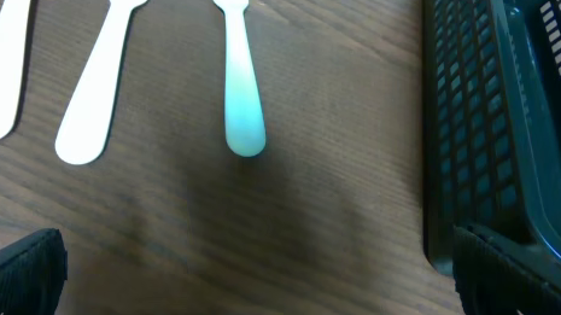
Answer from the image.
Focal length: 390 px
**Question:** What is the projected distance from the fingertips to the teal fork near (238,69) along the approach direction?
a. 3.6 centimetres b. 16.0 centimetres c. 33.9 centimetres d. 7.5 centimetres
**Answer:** b.

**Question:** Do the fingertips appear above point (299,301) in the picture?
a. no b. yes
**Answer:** b.

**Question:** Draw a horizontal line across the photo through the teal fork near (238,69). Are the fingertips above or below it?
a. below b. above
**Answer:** a.

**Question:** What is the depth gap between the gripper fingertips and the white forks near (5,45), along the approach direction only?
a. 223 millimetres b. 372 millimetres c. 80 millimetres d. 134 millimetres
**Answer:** d.

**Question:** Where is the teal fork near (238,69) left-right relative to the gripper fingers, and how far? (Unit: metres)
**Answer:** Left 0.017 metres.

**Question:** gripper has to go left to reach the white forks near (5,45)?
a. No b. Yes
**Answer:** b.

